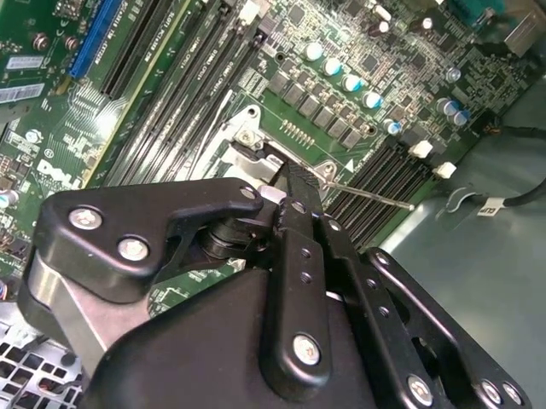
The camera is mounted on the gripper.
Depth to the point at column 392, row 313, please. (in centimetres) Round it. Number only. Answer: 9
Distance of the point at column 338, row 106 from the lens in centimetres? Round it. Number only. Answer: 19
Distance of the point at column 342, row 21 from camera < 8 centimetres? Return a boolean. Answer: False
